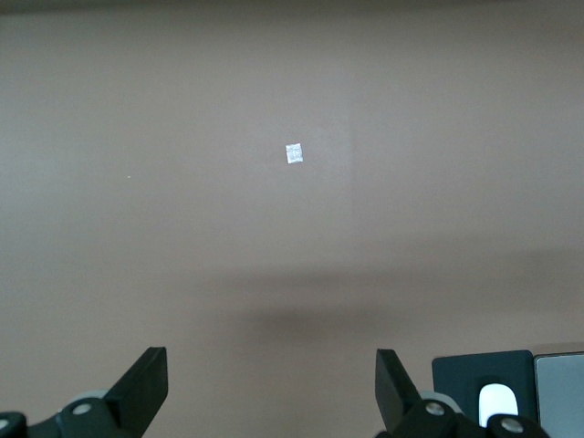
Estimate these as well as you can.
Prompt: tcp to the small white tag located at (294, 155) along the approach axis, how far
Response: ~0.422 metres

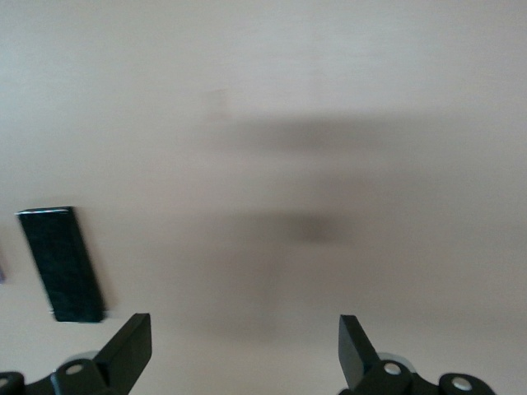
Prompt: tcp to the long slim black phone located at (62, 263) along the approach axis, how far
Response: ~0.222 metres

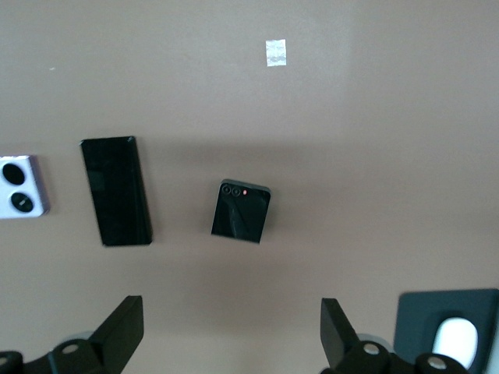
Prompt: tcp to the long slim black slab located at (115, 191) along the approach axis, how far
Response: ~0.252 metres

